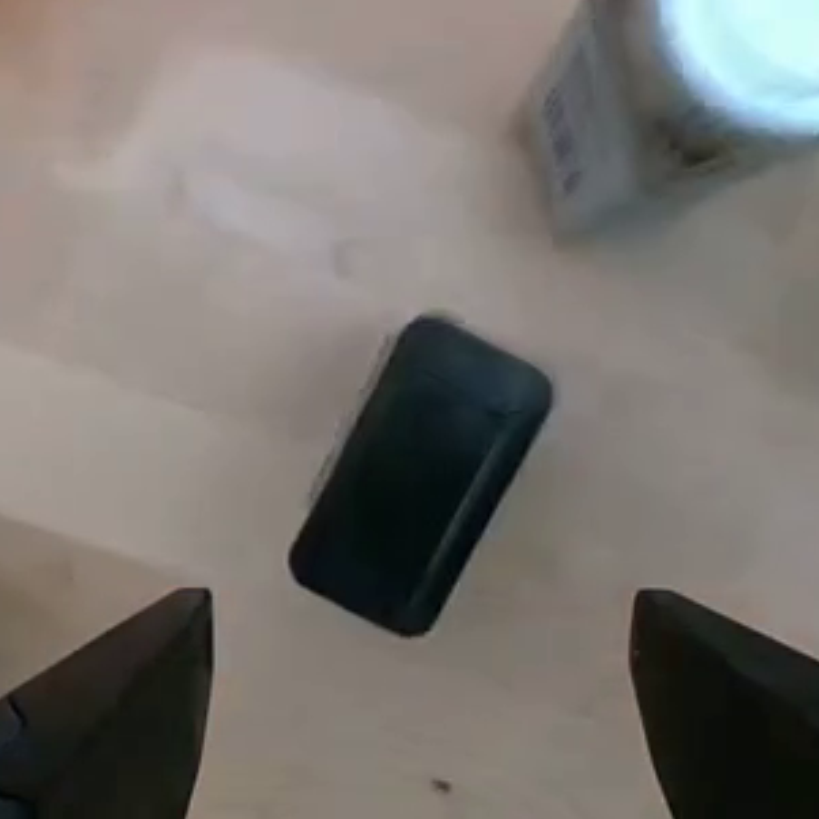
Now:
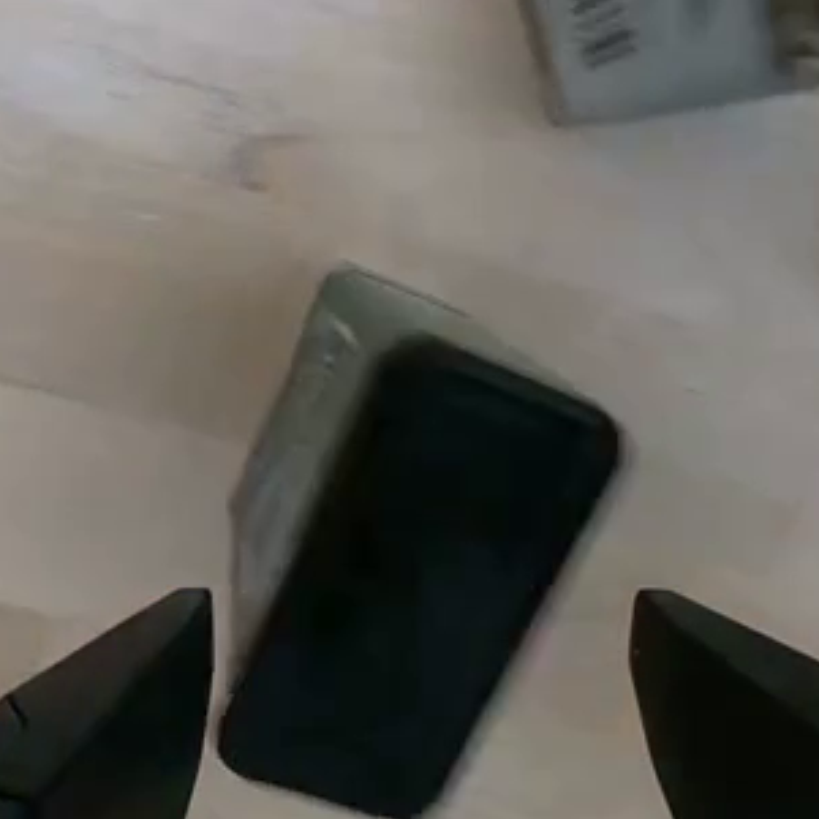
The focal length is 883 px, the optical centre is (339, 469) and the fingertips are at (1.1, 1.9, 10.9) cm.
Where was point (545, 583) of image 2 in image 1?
[494, 502]
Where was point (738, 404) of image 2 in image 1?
[699, 448]
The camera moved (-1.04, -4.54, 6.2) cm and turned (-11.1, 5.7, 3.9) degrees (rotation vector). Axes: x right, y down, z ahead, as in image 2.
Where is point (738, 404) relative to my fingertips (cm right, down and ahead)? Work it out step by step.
In image 1: (699, 448)
Lens distortion: small
Corrected for the turn = (699, 448) rotated by (11.1, -5.7, -3.9) degrees = (600, 256)
Parallax in y = 256 − 404 = -148 px
Pixels from centre = 256 − 469 = -213 px
Depth = (focal length × move down − pixels from centre × move ahead) ÷ parallax = (883 × (-4.54) − (-213) × 6.2) ÷ (-148) = (-4008.82 − (-1320.6)) ÷ (-148) = -2688.22 ÷ (-148) = 18.2 cm
Right of the camera = (x − centre x) × depth ÷ focal length = (738 − 339) × 18.2 ÷ 883 = 8.2 cm
Down from the camera = (y − centre y) × depth ÷ focal length = (404 − 469) × 18.2 ÷ 883 = -1.3 cm
Offset = (right, down, depth) − fingertips = (8.2, -1.3, 18.2) − (1.1, 1.9, 10.9) = (7.1, -3.2, 7.3) cm
Between the fingers? no
